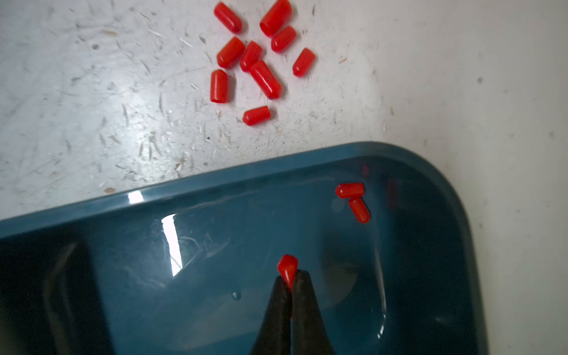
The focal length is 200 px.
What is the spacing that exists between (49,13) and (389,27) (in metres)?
0.224

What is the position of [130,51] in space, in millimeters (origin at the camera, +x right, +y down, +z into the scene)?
(-100, -74, 128)

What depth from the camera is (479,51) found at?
0.528 ft

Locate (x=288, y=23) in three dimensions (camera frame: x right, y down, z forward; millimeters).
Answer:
(2, -99, 140)

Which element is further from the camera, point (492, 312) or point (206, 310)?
point (492, 312)

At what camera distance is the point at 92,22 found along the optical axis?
4.88 inches

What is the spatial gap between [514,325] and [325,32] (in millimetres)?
290

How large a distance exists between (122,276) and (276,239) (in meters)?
0.107

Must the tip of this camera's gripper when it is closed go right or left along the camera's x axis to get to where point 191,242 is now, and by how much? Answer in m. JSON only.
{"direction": "left", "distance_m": 0.067}

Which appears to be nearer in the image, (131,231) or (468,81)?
(131,231)

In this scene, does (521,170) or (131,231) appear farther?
(521,170)

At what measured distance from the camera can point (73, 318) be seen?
13.0 cm

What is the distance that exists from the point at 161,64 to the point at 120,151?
6.0 cm

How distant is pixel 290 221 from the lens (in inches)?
5.76

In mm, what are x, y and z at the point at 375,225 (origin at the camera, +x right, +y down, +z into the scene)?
(68, 36, 152)

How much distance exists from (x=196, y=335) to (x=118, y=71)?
0.577 feet

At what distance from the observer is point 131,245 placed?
5.26 inches

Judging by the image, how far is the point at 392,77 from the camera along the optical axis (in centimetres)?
15.2

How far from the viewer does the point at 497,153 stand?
6.64 inches

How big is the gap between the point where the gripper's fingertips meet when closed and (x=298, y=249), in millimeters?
54

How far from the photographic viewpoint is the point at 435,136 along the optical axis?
0.160m

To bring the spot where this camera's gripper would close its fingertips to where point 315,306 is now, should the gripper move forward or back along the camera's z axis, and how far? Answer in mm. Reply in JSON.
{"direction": "back", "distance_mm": 21}

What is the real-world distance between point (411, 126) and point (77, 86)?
233 millimetres

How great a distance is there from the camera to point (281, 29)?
0.453ft

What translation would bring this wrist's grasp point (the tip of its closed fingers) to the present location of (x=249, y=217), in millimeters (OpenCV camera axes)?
(-26, -22, 47)
